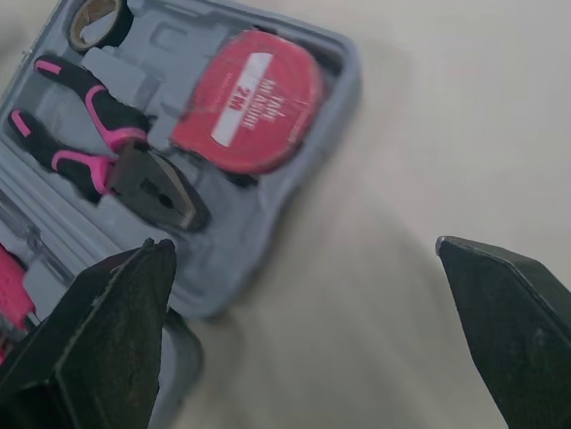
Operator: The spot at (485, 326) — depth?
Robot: ~3.1 in
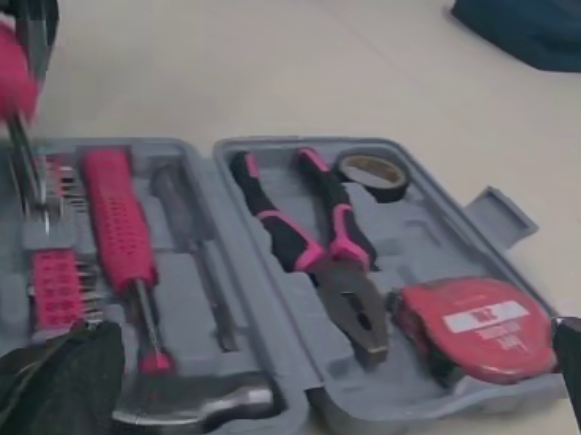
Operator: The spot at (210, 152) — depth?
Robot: ~14.8 in
